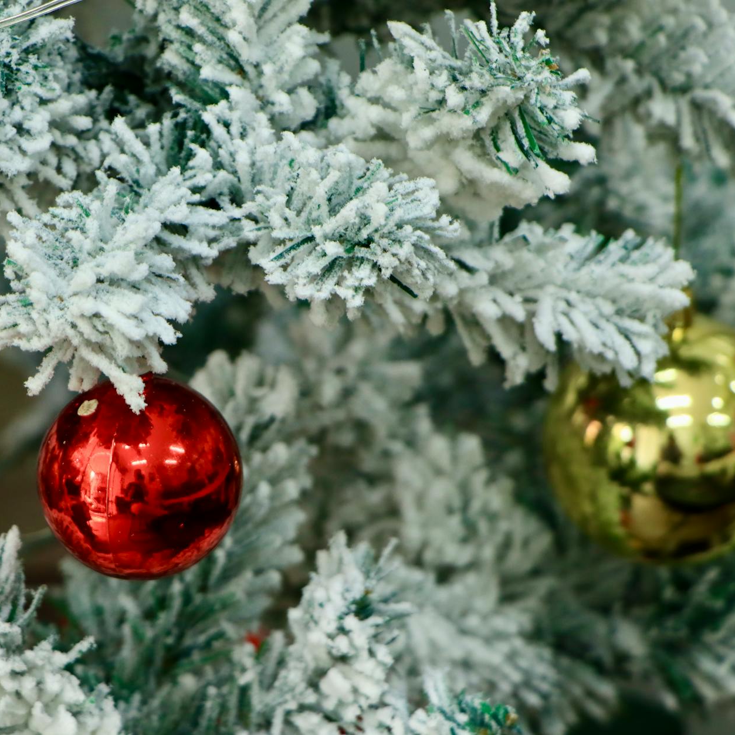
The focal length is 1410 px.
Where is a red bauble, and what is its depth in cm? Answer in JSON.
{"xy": [141, 479], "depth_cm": 37.3}
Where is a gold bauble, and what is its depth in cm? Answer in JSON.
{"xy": [674, 447], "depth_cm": 46.8}
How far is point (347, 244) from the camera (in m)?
0.350
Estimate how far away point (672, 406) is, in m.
0.470
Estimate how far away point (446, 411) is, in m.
0.572
